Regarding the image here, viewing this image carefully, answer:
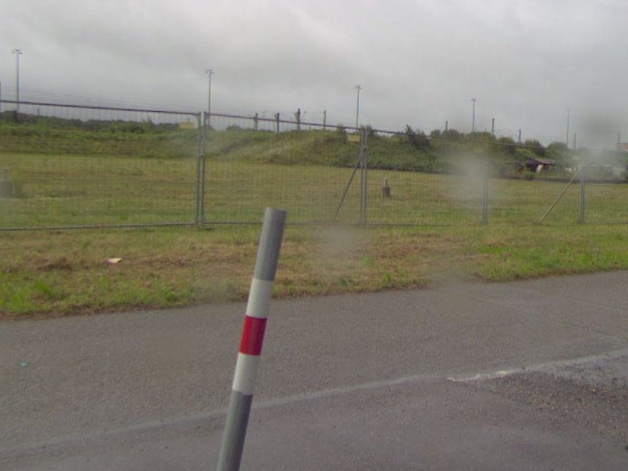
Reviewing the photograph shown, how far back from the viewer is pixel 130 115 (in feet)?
42.2

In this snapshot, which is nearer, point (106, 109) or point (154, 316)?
point (154, 316)

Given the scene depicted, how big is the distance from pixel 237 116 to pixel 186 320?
762 centimetres

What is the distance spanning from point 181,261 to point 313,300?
2.20 m

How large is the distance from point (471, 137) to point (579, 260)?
6510 mm

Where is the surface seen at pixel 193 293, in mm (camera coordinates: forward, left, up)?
(7623, 1137, -519)

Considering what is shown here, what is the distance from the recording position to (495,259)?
36.4 ft

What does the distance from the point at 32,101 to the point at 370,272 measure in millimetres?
5931

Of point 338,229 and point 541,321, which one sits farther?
point 338,229

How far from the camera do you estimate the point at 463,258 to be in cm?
1109

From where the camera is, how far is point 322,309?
294 inches

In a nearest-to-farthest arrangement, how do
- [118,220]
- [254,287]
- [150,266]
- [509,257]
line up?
[254,287], [150,266], [509,257], [118,220]

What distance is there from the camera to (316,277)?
875cm

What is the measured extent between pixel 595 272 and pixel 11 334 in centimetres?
791

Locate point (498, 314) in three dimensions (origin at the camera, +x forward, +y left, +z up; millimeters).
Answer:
(7642, -1794, -738)

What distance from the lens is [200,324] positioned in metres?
6.64

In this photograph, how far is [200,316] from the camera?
6.86 meters

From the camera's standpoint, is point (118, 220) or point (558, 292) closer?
point (558, 292)

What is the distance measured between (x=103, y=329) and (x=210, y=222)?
7748 mm

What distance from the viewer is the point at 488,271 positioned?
10.1 m

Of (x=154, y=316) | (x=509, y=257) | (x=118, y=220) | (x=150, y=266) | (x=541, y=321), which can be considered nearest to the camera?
(x=154, y=316)

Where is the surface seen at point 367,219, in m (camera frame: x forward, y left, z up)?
(17.39, -1.18, 0.34)

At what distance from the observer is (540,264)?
10.6 meters
